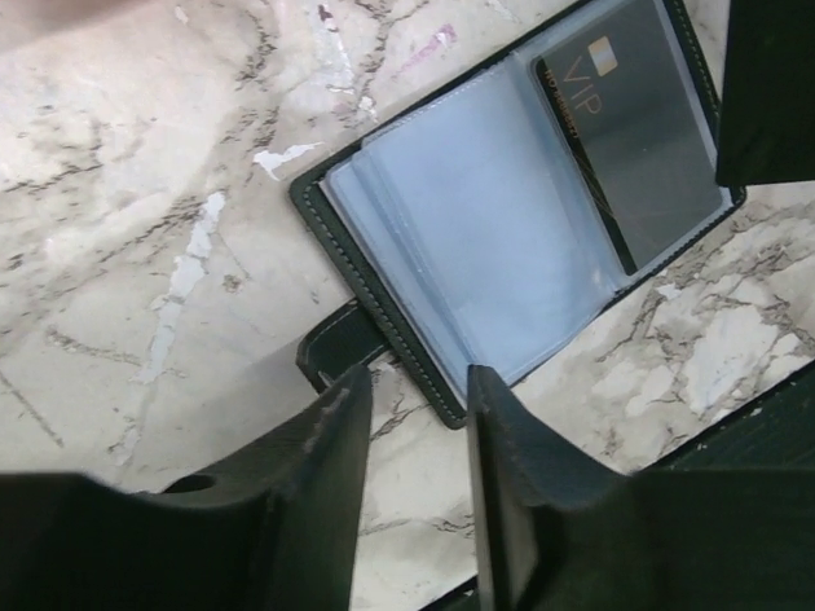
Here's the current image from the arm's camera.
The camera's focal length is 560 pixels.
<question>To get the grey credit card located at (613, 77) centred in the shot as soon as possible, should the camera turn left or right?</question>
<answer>right</answer>
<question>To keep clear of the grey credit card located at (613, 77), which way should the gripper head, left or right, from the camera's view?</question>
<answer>left</answer>
